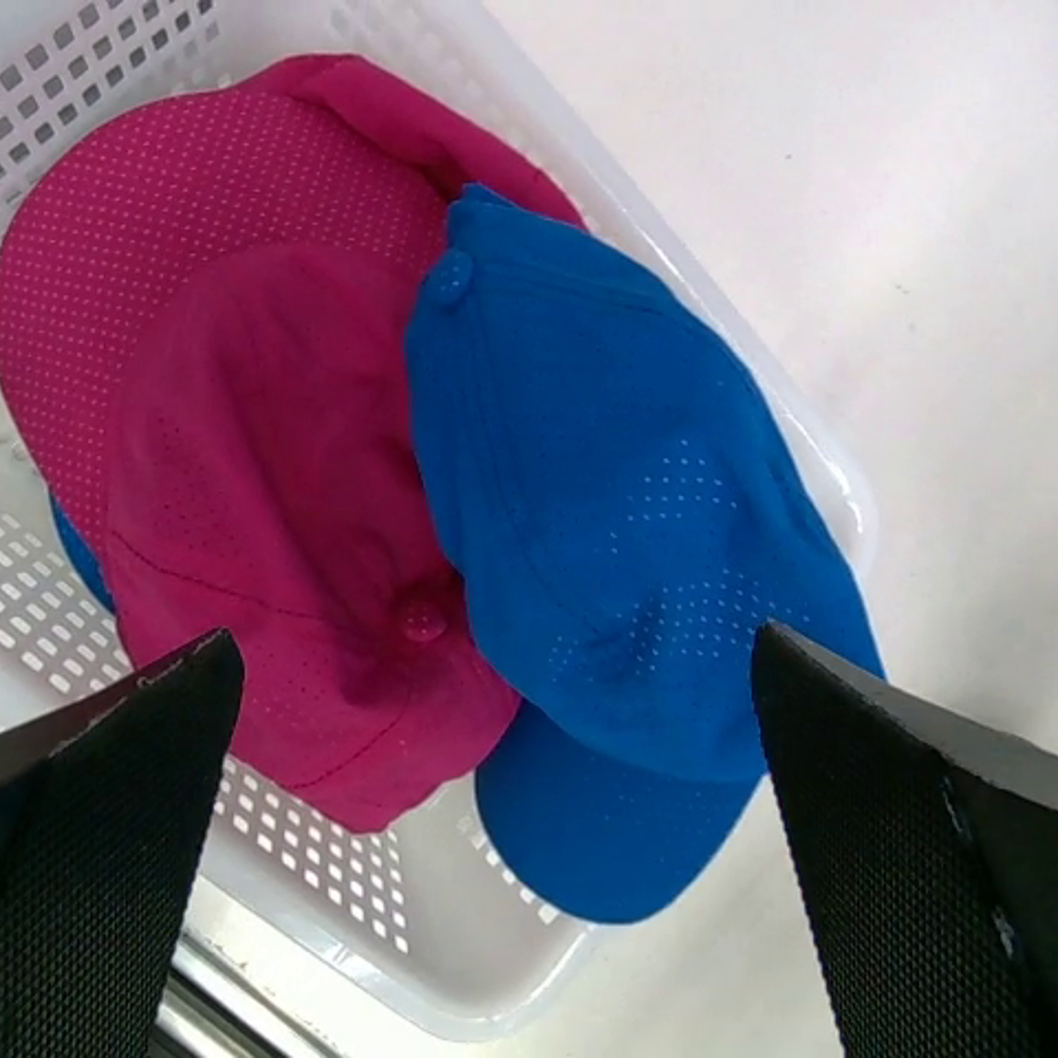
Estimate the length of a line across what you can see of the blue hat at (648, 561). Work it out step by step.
Actual span ≈ 18.5 cm
Opposite edges: (591, 236), (702, 868)
Span in pixels = sqrt((702 - 591)^2 + (868 - 236)^2) = 642 px
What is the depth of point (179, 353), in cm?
25.0
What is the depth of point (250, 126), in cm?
29.9
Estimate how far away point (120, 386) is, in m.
0.27
